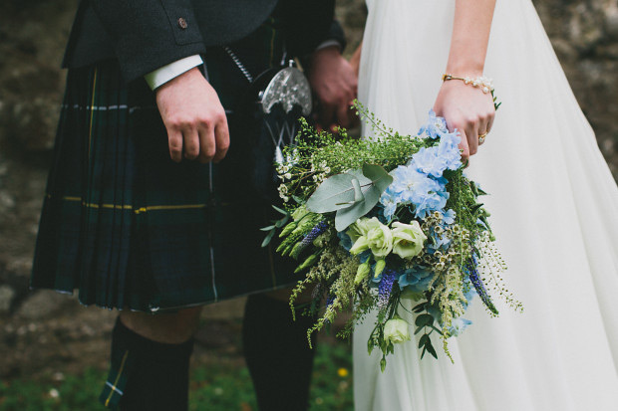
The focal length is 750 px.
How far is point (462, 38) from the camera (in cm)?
117.7
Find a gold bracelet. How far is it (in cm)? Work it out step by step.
Position in the image: (472, 82)
Opposite edges: (443, 76), (492, 86)
Apparent size = sqrt((492 - 443)**2 + (86 - 76)**2) = 50 px
Actual size ~ 7.9 cm
Depth = focal length * actual size / apparent size = 750 * 7.9 / 50 = 118.5 cm
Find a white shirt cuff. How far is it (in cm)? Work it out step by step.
Position in the image: (171, 71)
Opposite edges: (146, 82), (200, 57)
Apparent size = sqrt((200 - 146)**2 + (82 - 57)**2) = 60 px
Actual size ~ 9.6 cm
Depth = focal length * actual size / apparent size = 750 * 9.6 / 60 = 120.0 cm
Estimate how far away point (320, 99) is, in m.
1.599
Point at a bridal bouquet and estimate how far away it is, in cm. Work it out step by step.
Position in the image: (387, 232)
Opposite edges: (297, 136), (468, 323)
Apparent size = sqrt((468 - 297)**2 + (323 - 136)**2) = 253 px
Actual size ~ 37.2 cm
Depth = focal length * actual size / apparent size = 750 * 37.2 / 253 = 110.3 cm
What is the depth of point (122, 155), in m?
1.308
